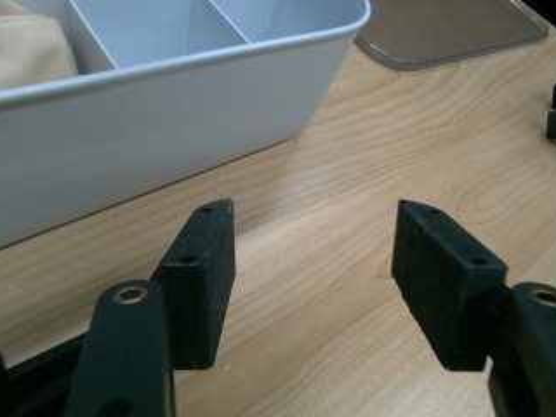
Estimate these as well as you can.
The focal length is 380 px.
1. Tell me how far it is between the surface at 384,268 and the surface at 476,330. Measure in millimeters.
Around 126 mm.
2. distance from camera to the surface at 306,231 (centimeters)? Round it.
Roughly 19 cm from the viewpoint.
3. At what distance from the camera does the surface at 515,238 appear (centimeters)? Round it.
About 24 cm from the camera.
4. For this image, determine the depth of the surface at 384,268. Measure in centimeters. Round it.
20 cm from the camera.
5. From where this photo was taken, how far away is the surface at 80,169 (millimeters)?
Close to 134 mm.
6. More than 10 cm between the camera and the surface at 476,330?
no
